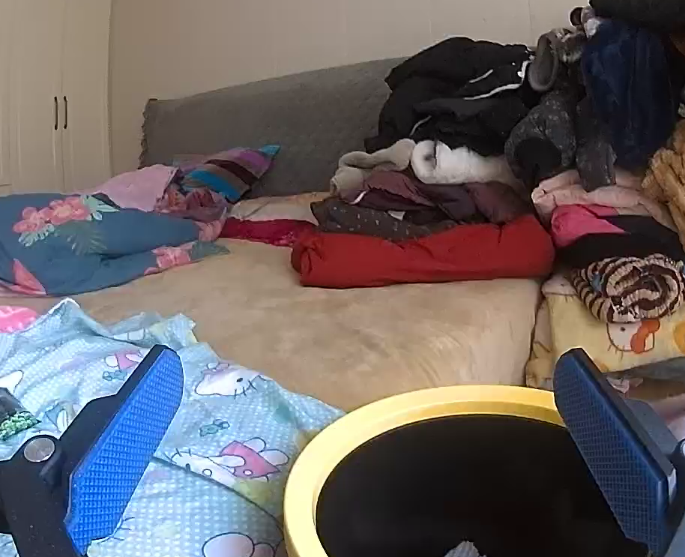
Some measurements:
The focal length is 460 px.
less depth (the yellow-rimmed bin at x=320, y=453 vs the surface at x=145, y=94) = yellow-rimmed bin at x=320, y=453
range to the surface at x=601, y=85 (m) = 0.703
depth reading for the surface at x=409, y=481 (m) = 0.387
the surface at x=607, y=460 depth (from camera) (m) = 0.085
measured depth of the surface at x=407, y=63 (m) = 1.156
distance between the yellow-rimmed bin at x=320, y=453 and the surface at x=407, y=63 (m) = 1.116
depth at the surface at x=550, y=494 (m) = 0.358
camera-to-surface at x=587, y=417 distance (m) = 0.096
